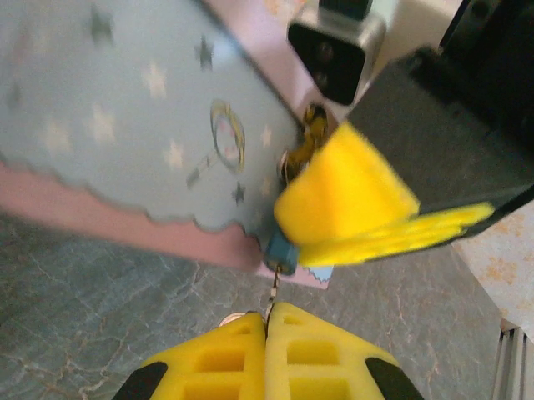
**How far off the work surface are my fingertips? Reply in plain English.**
The drop is 13 centimeters.

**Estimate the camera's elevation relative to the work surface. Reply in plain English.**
It's 20 centimeters up.

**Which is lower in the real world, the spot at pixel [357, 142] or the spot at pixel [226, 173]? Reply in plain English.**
The spot at pixel [226, 173] is lower.

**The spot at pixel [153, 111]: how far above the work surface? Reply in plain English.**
Its height is 16 centimeters.

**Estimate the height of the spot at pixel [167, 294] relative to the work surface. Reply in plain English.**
It's 0 centimeters up.

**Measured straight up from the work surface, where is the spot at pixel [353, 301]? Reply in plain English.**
It's 0 centimeters up.

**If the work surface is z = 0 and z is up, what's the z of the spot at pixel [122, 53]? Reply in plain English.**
Its height is 16 centimeters.

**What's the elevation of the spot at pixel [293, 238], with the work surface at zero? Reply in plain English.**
Its height is 14 centimeters.

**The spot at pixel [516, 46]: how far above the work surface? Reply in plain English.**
Its height is 21 centimeters.

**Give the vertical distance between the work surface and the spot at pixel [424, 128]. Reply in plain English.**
It's 18 centimeters up.

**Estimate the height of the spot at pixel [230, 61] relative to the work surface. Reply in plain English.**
It's 17 centimeters up.

